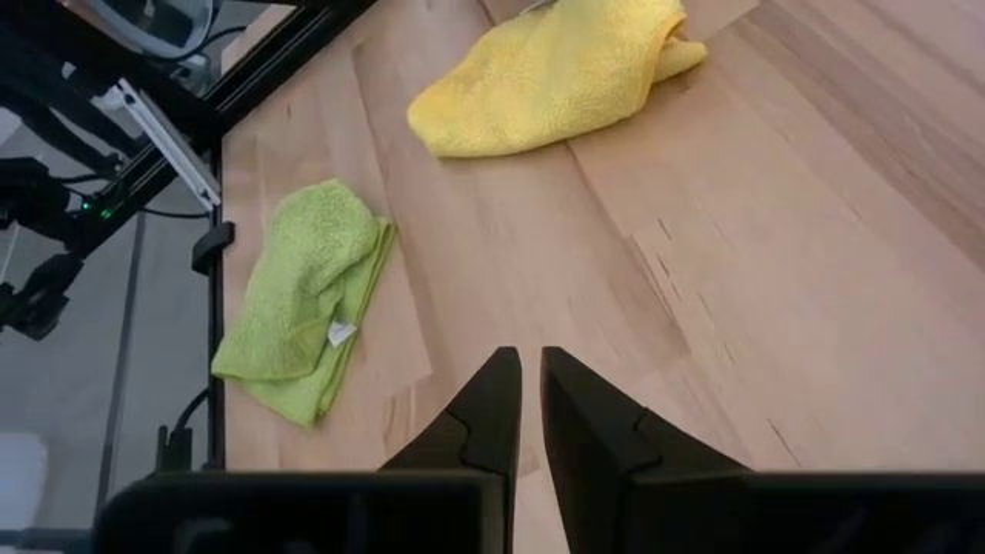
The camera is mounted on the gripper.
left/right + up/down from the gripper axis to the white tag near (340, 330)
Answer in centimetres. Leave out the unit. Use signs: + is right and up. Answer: (-11, -10)
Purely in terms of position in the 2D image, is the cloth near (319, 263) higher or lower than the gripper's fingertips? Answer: higher
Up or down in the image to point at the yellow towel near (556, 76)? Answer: up
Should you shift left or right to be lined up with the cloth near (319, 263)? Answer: left
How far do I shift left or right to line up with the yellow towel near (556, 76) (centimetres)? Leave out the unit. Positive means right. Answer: 3
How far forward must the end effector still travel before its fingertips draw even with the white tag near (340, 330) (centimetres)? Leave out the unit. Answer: 22
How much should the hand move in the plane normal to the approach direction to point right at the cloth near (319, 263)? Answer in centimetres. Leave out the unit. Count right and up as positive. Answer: (-13, -6)
